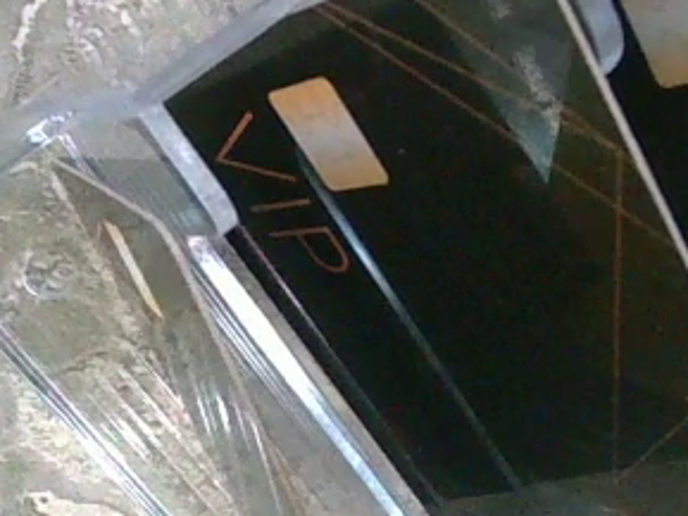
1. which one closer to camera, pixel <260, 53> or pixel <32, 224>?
Pixel <260, 53>
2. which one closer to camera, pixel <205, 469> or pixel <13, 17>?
Pixel <13, 17>
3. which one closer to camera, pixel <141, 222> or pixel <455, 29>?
Pixel <455, 29>
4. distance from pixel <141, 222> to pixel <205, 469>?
3.9 cm
